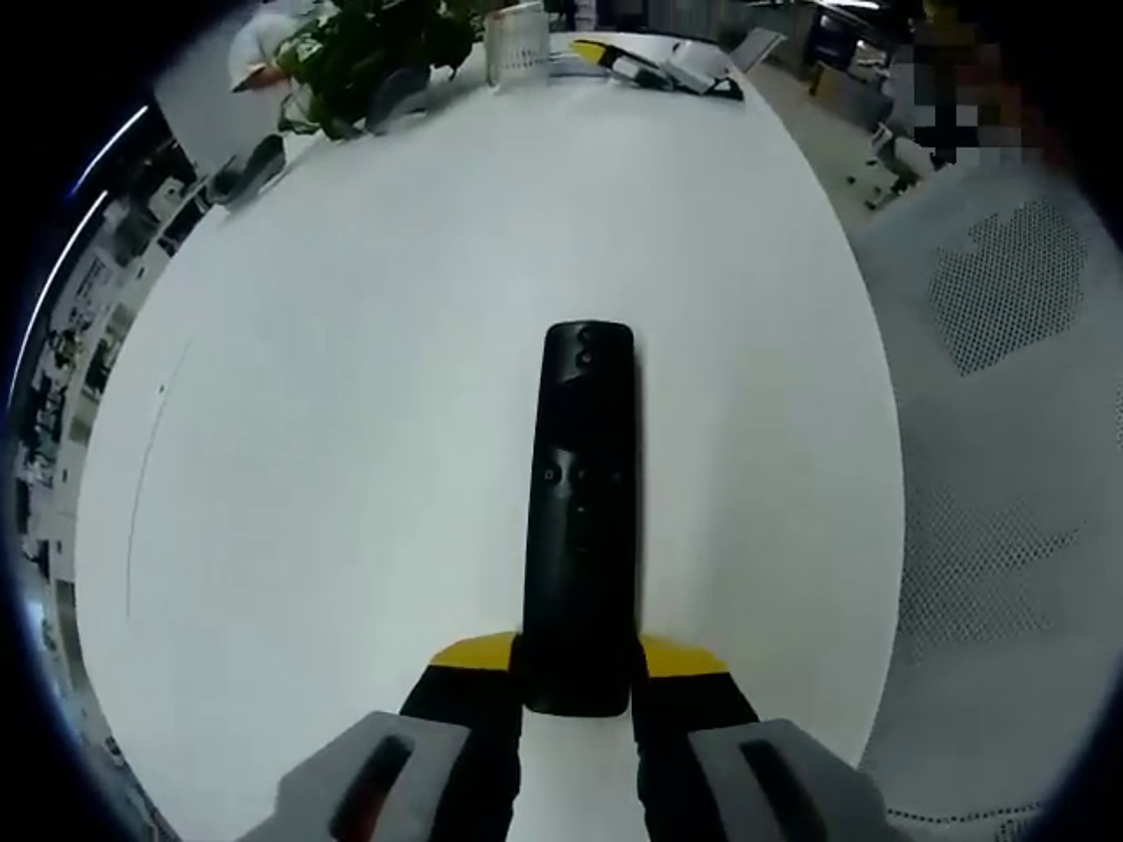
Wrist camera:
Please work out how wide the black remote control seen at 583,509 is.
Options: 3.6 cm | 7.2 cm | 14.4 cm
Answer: 3.6 cm
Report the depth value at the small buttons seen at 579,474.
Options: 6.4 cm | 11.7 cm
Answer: 11.7 cm
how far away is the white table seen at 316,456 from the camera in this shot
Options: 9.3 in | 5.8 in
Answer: 5.8 in
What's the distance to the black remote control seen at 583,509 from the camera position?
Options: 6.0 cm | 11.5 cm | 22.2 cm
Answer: 11.5 cm
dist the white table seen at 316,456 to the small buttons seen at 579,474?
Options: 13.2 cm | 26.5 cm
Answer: 13.2 cm
